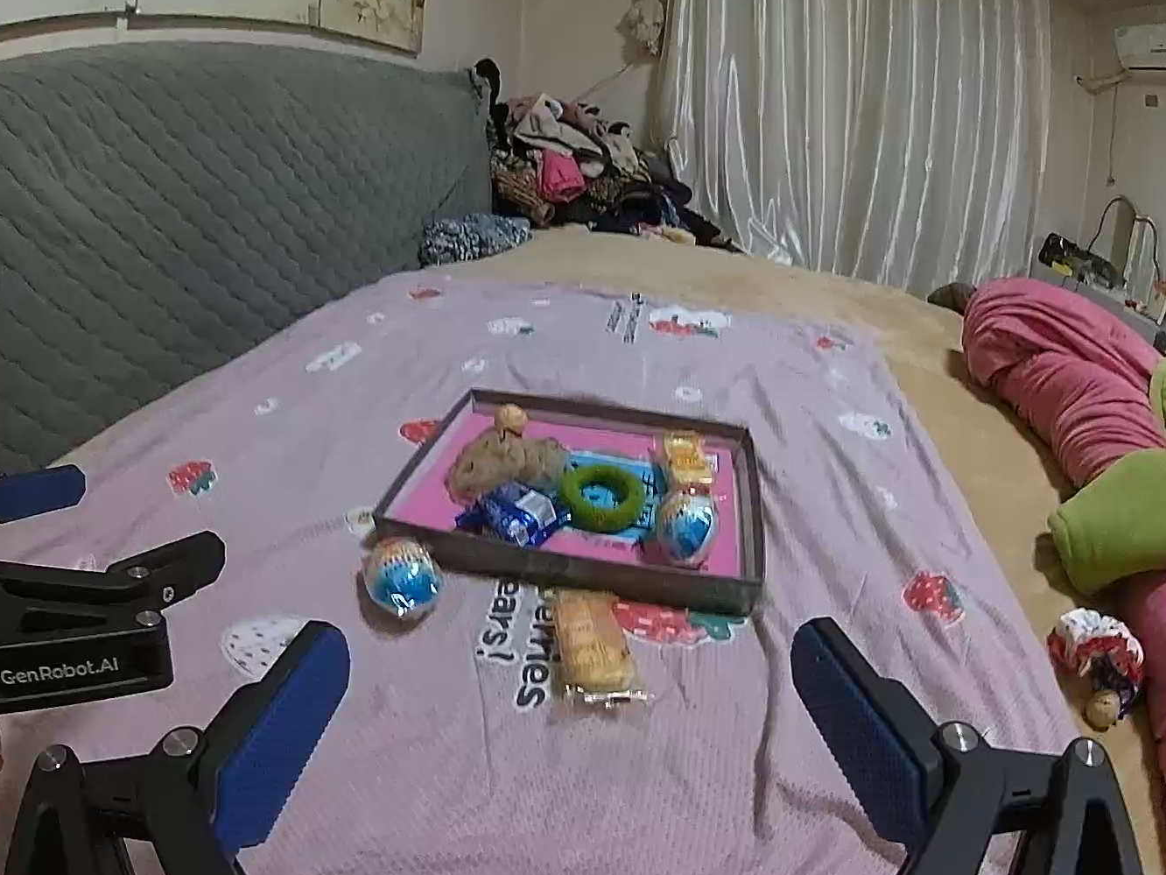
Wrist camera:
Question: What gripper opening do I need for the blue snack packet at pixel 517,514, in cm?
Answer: Something like 7.4 centimetres.

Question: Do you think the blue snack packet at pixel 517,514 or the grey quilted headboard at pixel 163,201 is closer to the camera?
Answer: Should be the blue snack packet.

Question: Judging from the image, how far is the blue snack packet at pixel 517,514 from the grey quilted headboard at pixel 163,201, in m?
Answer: They're about 0.743 metres apart.

